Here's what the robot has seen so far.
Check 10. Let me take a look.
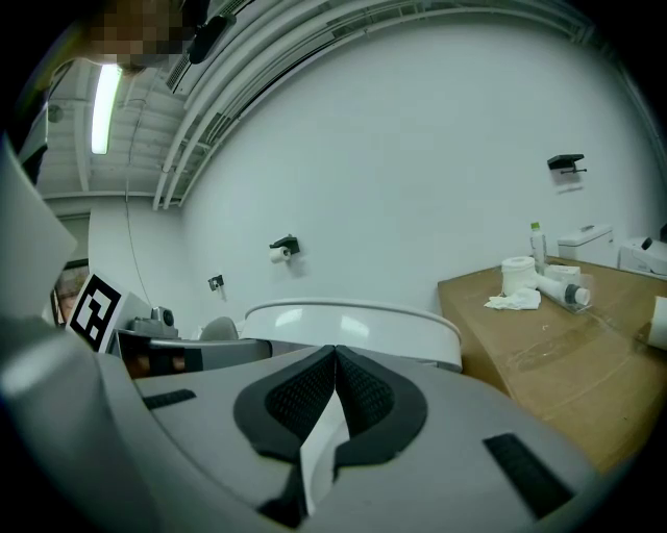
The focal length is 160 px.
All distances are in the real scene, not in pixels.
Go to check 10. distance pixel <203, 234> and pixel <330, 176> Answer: 174.6 cm
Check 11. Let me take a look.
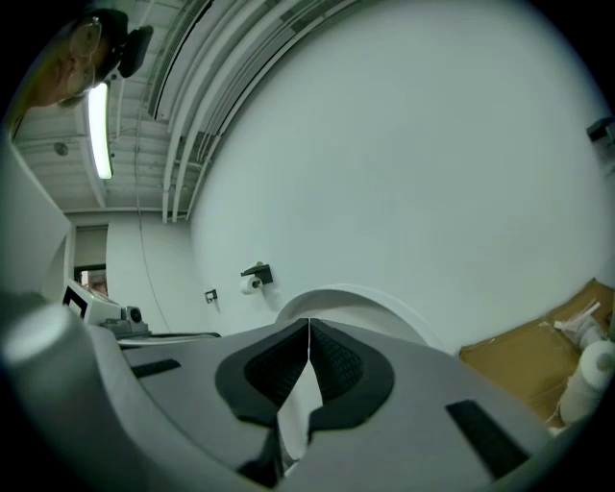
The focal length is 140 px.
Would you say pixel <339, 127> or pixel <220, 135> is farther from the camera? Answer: pixel <220, 135>
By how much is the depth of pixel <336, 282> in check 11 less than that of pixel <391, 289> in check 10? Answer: 27.0 cm
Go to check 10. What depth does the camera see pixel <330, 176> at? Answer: 81.8 cm
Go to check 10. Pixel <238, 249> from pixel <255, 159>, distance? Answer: 77.4 cm
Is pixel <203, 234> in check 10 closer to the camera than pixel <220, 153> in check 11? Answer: no
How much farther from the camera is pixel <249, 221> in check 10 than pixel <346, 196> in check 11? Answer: 68.5 cm
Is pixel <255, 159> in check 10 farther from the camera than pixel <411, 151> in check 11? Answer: yes
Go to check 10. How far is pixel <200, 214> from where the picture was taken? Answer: 156.7 cm
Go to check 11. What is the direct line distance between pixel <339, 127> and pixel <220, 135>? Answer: 130.6 cm
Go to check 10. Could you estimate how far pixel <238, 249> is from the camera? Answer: 125.9 cm
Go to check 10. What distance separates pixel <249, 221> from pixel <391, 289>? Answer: 115.0 cm
